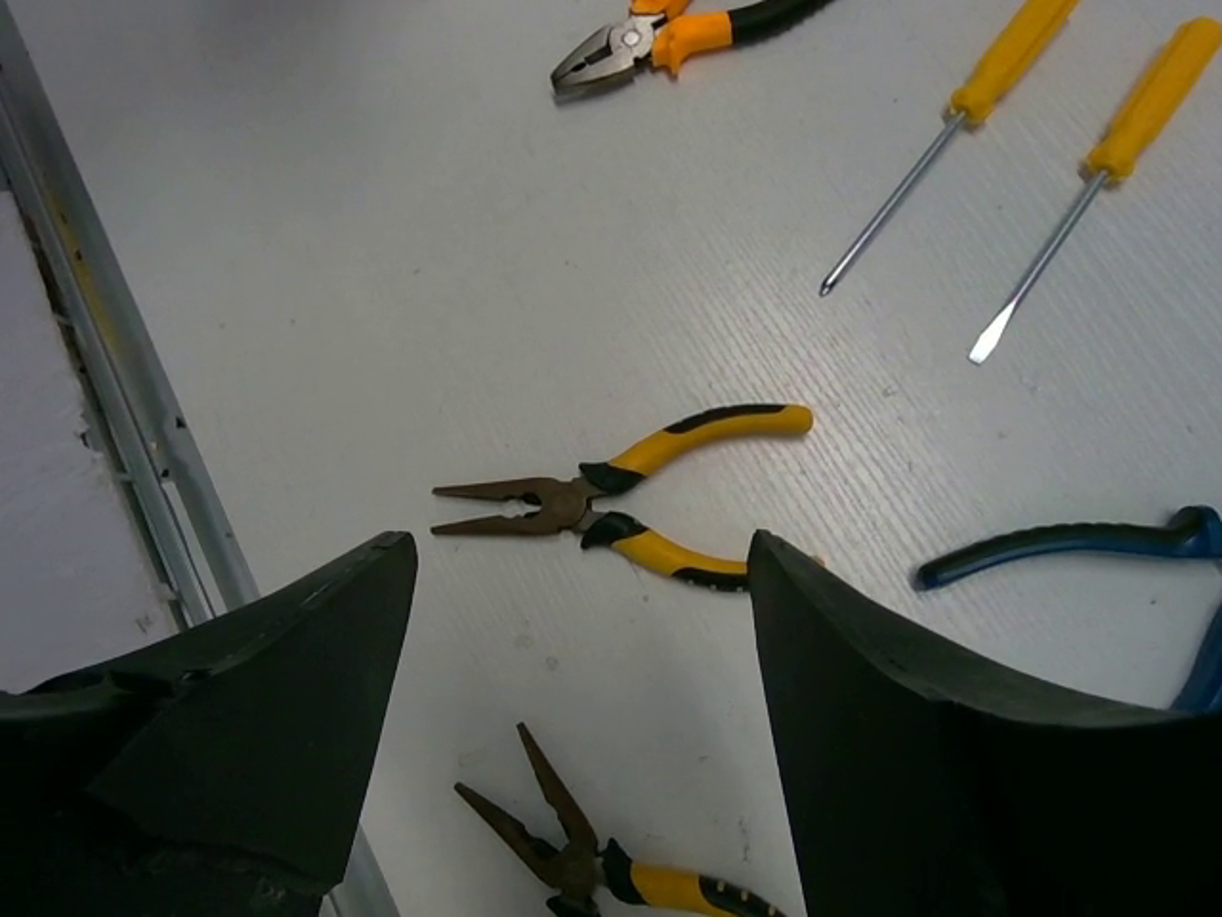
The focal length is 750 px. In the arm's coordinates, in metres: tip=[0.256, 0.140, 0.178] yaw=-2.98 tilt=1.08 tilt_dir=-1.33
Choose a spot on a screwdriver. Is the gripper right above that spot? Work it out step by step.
Screwdriver: pixel (1173, 75)
Going straight down, the gripper lands at: (652, 583)
Error right in the image ≈ 0.208 m
Error up in the image ≈ 0.197 m
Image right, in the arm's axes = (cos(yaw), sin(yaw)) = (cos(-2.98), sin(-2.98)) = (-0.987, -0.161)
Image up, in the arm's axes = (-sin(yaw), cos(yaw)) = (0.161, -0.987)
Move = error right × image right + error up × image up = 0.208 × (-0.987, -0.161) + 0.197 × (0.161, -0.987) = (-0.174, -0.228) m
Goal = tip + move = (0.256, 0.140) + (-0.174, -0.228) = (0.082, -0.088) m
Distance to move = √((-0.174)² + (-0.228)²) = 0.287 m
Lined up (within 0.02 m)? 0.287 ≥ 0.02, so no
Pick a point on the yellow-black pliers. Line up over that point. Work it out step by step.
Yellow-black pliers: pixel (562, 501)
Going straight down, the gripper lands at: (652, 583)
Error right in the image ≈ -0.037 m
Error up in the image ≈ 0.033 m
Image right, in the arm's axes = (cos(yaw), sin(yaw)) = (cos(-2.98), sin(-2.98)) = (-0.987, -0.161)
Image up, in the arm's axes = (-sin(yaw), cos(yaw)) = (0.161, -0.987)
Move = error right × image right + error up × image up = -0.037 × (-0.987, -0.161) + 0.033 × (0.161, -0.987) = (0.042, -0.027) m
Goal = tip + move = (0.256, 0.140) + (0.042, -0.027) = (0.298, 0.113) m
Distance to move = √(0.042² + (-0.027)²) = 0.050 m
Lined up before the move (within 0.02 m)? 0.050 ≥ 0.02, so no
